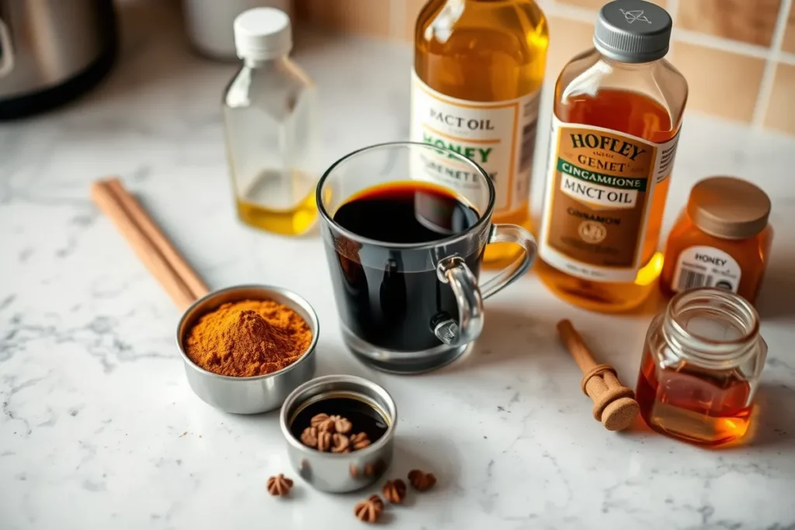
What's the small honey jar with gold lid seen at (720, 238)'s width? Reply in plain English.
Roughly 4.9 cm.
What's the cinnamon stick seen at (147, 242)'s width? Reply in plain English.
Roughly 1.8 cm.
What's the tall glass bottle of amber oil seen at (270, 128)'s width? Reply in plain English.
Roughly 4.9 cm.
What's the glass mug of black coffee seen at (411, 252)'s width? Reply in plain English.
Roughly 10.1 cm.
What's the small glass jar of honey seen at (701, 367)'s width? Reply in plain English.
Roughly 5.4 cm.
What's the camera depth reading for the cinnamon stick seen at (147, 242)? Reply in plain English.
Approximately 79.1 cm.
